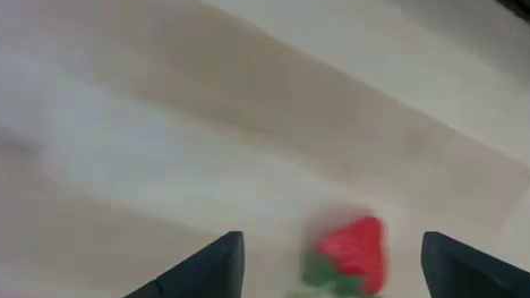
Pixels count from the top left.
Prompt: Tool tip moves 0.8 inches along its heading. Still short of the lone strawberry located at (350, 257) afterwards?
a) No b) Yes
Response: b)

